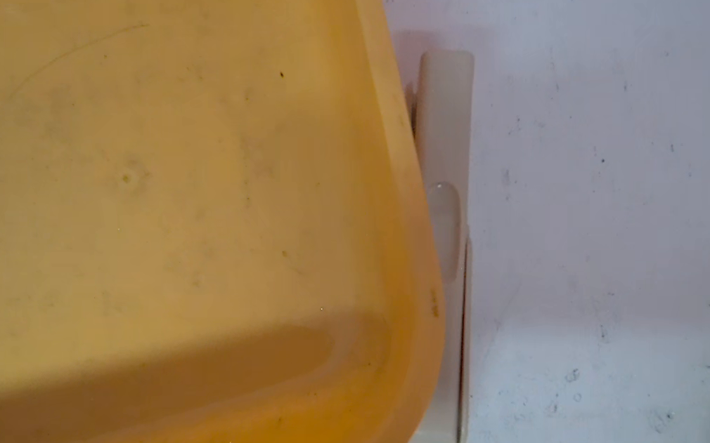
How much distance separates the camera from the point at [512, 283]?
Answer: Approximately 19.8cm
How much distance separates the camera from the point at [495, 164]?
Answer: Approximately 20.9cm
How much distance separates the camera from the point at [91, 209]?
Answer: Approximately 20.8cm
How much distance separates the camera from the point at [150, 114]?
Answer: Approximately 21.6cm
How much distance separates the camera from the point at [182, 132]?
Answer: Approximately 21.4cm
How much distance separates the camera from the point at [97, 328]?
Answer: Approximately 19.7cm
